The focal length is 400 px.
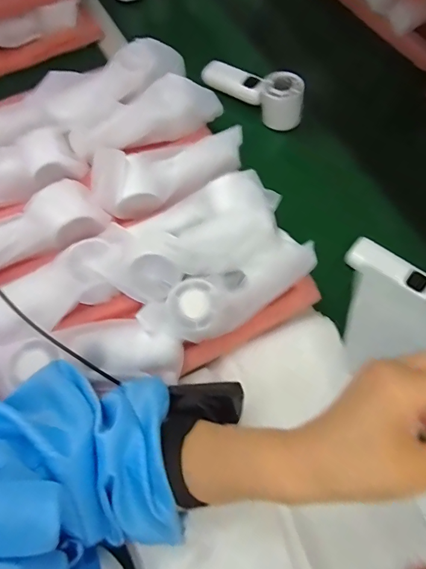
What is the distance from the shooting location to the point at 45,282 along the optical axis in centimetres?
40.9

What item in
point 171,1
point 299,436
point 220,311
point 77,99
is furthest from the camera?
point 171,1

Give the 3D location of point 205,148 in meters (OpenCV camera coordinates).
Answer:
(-0.008, -0.154, 0.440)

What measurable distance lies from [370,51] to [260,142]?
307 millimetres

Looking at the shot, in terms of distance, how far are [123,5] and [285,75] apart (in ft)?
1.21

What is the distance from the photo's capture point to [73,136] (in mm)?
494

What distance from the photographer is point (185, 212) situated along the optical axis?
428 millimetres

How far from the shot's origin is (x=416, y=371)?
0.24 m

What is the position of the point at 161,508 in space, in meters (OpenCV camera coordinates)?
(-0.036, 0.152, 0.287)

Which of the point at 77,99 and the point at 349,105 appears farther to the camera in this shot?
the point at 349,105

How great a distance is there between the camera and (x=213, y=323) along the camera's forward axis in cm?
39.3

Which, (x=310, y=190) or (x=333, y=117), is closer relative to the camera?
(x=310, y=190)

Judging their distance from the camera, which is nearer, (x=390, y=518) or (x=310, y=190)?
(x=390, y=518)

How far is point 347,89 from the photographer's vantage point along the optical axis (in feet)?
2.44

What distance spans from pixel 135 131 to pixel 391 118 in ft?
1.51

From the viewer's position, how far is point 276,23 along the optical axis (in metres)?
0.82

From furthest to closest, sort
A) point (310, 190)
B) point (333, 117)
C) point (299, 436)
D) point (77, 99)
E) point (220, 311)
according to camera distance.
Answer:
point (333, 117)
point (310, 190)
point (77, 99)
point (220, 311)
point (299, 436)

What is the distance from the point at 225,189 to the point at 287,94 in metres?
0.20

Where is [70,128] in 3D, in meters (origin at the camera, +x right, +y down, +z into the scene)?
(-0.180, -0.197, 0.489)

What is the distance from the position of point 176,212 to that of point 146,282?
0.283 feet

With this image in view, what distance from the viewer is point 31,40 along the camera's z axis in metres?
0.59

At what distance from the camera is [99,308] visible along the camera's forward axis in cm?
41.7

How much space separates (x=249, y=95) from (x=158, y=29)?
31.6 cm
